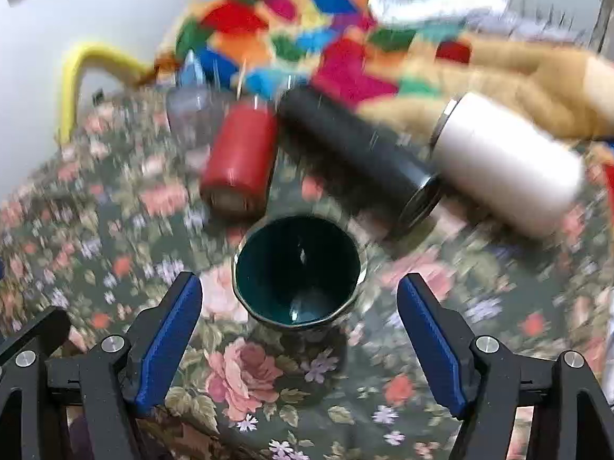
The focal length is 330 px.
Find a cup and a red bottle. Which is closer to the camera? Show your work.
Cup: at (300, 272), depth: about 22.0 cm
Red bottle: at (239, 159), depth: about 28.1 cm
Compare the depths: 22.0 < 28.1
Answer: cup
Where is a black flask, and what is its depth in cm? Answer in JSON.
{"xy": [359, 159], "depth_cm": 26.5}
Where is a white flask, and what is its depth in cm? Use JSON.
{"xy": [507, 164], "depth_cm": 22.3}
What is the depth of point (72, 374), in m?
0.061
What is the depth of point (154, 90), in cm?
70.4
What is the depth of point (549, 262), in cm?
22.8
